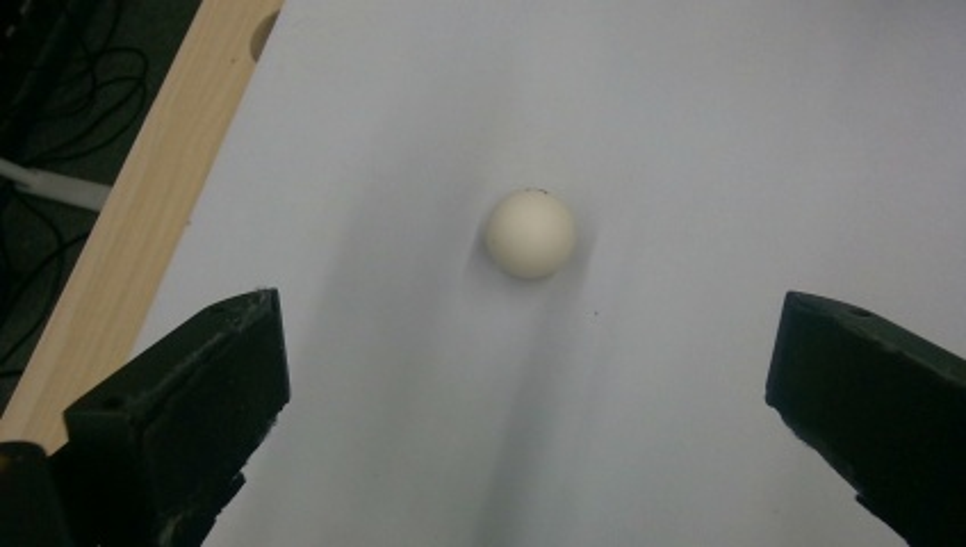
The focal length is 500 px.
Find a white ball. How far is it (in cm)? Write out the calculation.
Location: (531, 219)
Endpoints: (486, 233), (572, 233)
Size in the image = 572 - 486 = 86 px
Actual size ≈ 3.8 cm
Depth = focal length · actual size / size in the image = 500 · 3.8 / 86 = 22.1 cm
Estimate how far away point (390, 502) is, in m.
0.23
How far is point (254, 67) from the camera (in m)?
0.35
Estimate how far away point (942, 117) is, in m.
0.22
